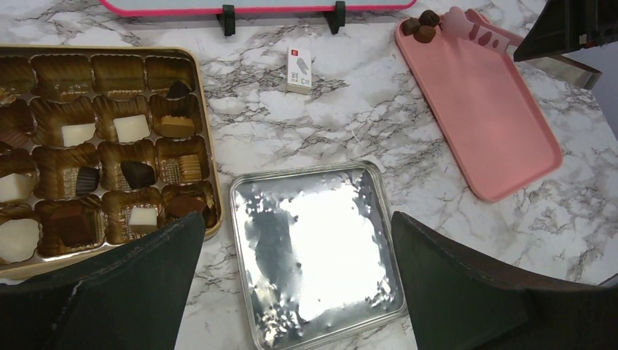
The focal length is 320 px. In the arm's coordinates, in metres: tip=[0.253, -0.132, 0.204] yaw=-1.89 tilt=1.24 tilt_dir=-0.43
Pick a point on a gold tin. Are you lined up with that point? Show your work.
Gold tin: pixel (69, 85)
Where the gripper would land if it went straight down: (243, 258)
Error right in the picture ≈ -0.172 m
Error up in the picture ≈ 0.144 m
Picture right, in the arm's axes = (cos(yaw), sin(yaw)) = (cos(-1.89), sin(-1.89)) = (-0.314, -0.949)
Picture up, in the arm's axes = (-sin(yaw), cos(yaw)) = (0.949, -0.314)
Move = error right * picture right + error up * picture up = -0.172 * (-0.314, -0.949) + 0.144 * (0.949, -0.314) = (0.191, 0.118) m
New position = tip + move = (0.253, -0.132) + (0.191, 0.118) = (0.444, -0.014) m
Length of the move = sqrt(0.191^2 + 0.118^2) = 0.225 m
Lined up (within 0.02 m)? 0.225 >= 0.02, so no
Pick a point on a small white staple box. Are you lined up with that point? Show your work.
Small white staple box: pixel (299, 56)
Where the gripper would land if it went straight down: (243, 258)
Error right in the picture ≈ 0.048 m
Error up in the picture ≈ 0.246 m
Picture right, in the arm's axes = (cos(yaw), sin(yaw)) = (cos(-1.89), sin(-1.89)) = (-0.314, -0.949)
Picture up, in the arm's axes = (-sin(yaw), cos(yaw)) = (0.949, -0.314)
Move = error right * picture right + error up * picture up = 0.048 * (-0.314, -0.949) + 0.246 * (0.949, -0.314) = (0.218, -0.123) m
New position = tip + move = (0.253, -0.132) + (0.218, -0.123) = (0.471, -0.255) m
Length of the move = sqrt(0.218^2 + (-0.123)^2) = 0.250 m
Lined up (within 0.02 m)? 0.250 >= 0.02, so no
